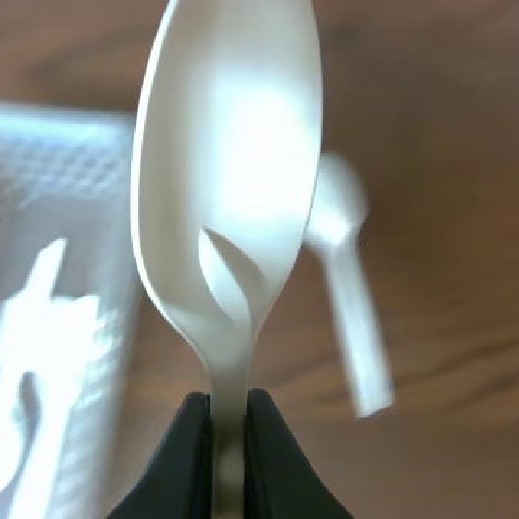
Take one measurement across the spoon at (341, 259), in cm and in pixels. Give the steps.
Real span ≈ 17.0 cm
Edges: (327, 153), (362, 416)
Apparent span = √((362 - 327)² + (416 - 153)²) = 265 px
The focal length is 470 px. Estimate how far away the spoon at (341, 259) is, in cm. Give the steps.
Distance = focal length × real span / apparent span = 470 × 17.0 / 265 = 30.2 cm
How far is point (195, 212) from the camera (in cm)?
9.0
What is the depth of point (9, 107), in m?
0.35
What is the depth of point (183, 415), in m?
0.08
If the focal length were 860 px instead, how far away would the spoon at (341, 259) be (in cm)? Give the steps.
Distance = focal length × real span / apparent span = 860 × 17.0 / 265 = 55.2 cm
